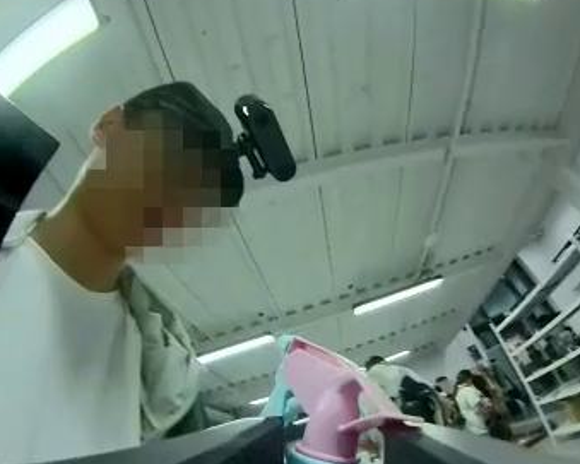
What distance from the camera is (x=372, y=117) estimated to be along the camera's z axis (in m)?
1.837

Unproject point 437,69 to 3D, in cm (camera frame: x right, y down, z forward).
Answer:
(99.6, -123.7, 162.1)

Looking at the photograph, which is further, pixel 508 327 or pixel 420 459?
pixel 508 327

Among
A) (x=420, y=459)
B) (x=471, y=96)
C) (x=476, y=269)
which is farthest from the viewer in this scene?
(x=476, y=269)

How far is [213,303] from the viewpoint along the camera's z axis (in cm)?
283.2

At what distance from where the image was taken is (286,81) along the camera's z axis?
1578mm

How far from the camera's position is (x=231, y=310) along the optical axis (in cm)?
299.9

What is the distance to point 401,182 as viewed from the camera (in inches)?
88.22

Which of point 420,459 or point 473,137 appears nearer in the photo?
point 420,459

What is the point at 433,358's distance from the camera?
4570mm

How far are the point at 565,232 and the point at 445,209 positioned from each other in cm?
232.5

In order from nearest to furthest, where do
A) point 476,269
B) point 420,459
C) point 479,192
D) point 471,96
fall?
point 420,459, point 471,96, point 479,192, point 476,269

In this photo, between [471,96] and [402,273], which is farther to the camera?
[402,273]

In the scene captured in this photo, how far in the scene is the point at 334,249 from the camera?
2660 millimetres

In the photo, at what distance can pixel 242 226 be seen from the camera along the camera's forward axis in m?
2.242

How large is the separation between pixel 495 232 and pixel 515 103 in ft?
6.114

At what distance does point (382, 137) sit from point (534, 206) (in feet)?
9.151

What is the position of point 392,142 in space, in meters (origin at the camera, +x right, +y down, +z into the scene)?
(0.796, -0.742, 1.993)

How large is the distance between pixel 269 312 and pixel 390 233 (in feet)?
5.813

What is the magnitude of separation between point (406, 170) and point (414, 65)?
86.5 centimetres

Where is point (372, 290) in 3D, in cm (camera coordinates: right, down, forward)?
(109.6, 75.6, 326.4)

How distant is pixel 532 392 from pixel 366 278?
3141 mm

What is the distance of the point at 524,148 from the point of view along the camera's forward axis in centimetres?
194.8
